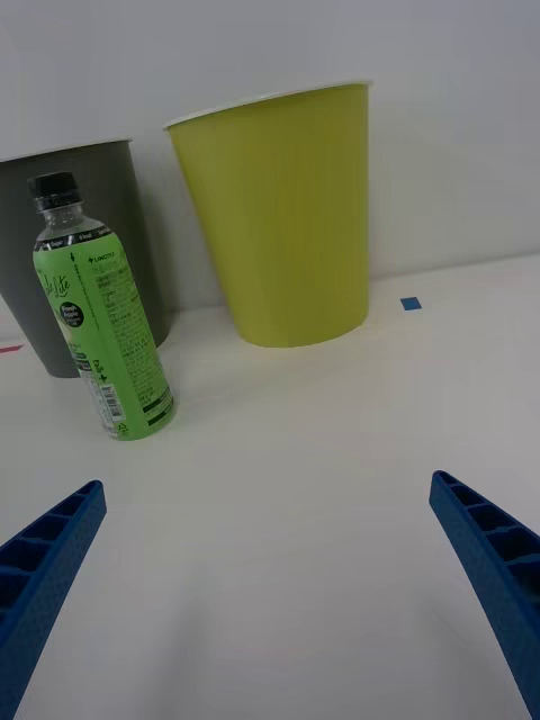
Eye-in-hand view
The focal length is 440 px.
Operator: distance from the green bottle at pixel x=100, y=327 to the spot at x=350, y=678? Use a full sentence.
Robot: The real-world distance between the green bottle at pixel x=100, y=327 and the spot at x=350, y=678 is approximately 262 millimetres.
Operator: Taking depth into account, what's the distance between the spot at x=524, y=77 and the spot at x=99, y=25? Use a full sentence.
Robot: The spot at x=99, y=25 lies at a distance from the spot at x=524, y=77 of about 481 millimetres.
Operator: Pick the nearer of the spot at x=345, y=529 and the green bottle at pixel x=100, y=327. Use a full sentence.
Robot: Comparing the spot at x=345, y=529 with the green bottle at pixel x=100, y=327, the nearer to the camera is the spot at x=345, y=529.
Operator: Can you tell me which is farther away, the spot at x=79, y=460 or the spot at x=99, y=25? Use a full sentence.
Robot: Of the pair the spot at x=79, y=460 and the spot at x=99, y=25, the one farther out is the spot at x=99, y=25.
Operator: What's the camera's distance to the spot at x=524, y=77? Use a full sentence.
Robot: The spot at x=524, y=77 appears at a camera distance of 494 millimetres.
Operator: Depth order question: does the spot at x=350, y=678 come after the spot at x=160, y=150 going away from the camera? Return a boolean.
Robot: false
